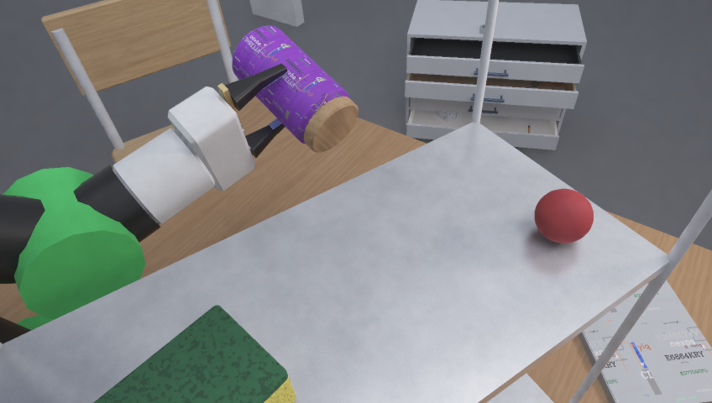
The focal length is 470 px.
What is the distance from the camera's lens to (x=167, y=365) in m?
0.264

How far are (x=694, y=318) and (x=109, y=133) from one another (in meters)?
1.390

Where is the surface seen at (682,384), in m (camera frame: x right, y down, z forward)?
(0.390, 0.219, 0.565)

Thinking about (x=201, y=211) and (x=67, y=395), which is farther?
(x=201, y=211)

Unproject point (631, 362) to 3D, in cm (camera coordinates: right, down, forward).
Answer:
(34.3, 20.0, 58.7)

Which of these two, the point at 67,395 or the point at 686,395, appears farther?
the point at 686,395

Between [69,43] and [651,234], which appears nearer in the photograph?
[651,234]

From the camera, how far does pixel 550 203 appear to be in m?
0.334

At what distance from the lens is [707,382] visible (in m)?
0.564

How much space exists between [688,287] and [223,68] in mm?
2409

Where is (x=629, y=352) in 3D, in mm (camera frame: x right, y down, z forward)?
(345, 190, 596)

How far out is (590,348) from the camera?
604 millimetres

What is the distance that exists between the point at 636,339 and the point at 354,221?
457 mm

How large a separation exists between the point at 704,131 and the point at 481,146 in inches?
81.00

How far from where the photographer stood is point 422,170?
417 millimetres

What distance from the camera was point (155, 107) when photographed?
235.1 cm

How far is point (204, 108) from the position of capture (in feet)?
1.471

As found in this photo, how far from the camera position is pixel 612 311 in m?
0.636

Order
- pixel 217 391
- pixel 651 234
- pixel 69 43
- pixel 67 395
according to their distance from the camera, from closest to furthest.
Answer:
1. pixel 217 391
2. pixel 67 395
3. pixel 651 234
4. pixel 69 43

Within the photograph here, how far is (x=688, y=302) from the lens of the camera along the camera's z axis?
2.156 ft

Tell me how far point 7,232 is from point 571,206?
0.435 m

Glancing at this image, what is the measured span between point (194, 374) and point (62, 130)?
2437 mm

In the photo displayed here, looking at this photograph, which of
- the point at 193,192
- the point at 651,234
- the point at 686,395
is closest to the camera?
the point at 193,192
